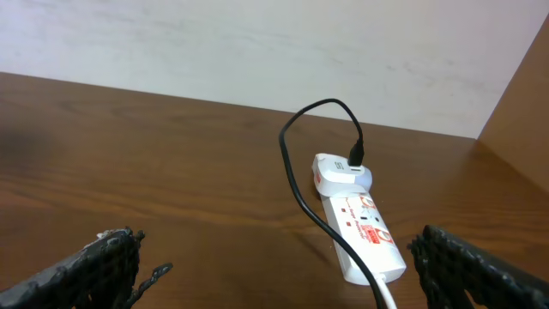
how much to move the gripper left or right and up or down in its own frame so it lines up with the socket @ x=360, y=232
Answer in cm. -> right: 9.7, down: 13.5
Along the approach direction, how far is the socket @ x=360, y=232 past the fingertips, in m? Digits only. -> 0.171
